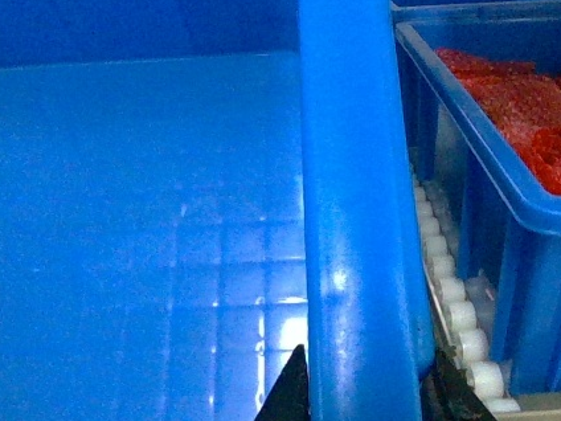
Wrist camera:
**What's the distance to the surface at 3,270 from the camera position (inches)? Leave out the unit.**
10.6

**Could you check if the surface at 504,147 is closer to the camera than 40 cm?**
yes

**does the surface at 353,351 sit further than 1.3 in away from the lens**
yes

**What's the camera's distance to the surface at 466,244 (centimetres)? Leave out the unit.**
46.1

